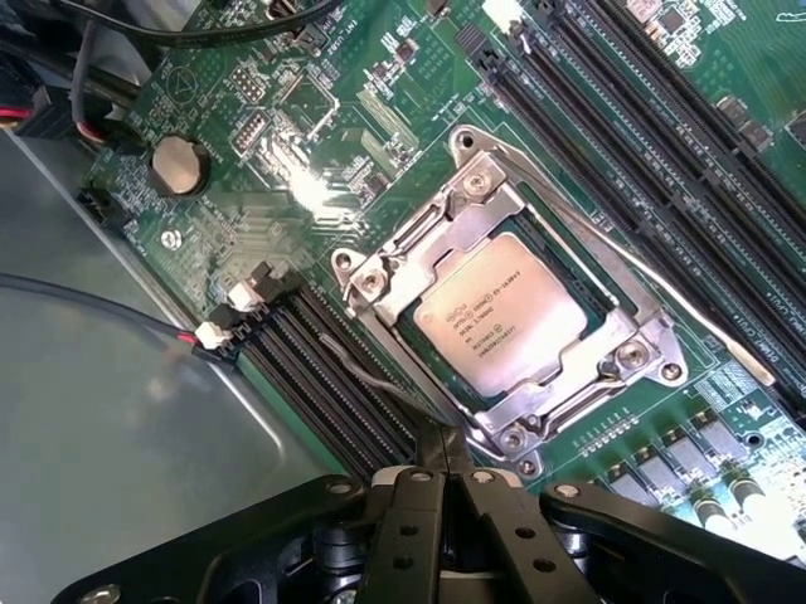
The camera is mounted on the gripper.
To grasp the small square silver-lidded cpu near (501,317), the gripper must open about four centimetres.
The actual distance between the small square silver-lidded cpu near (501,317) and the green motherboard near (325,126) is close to eight centimetres.
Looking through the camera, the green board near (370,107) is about sixteen centimetres away.
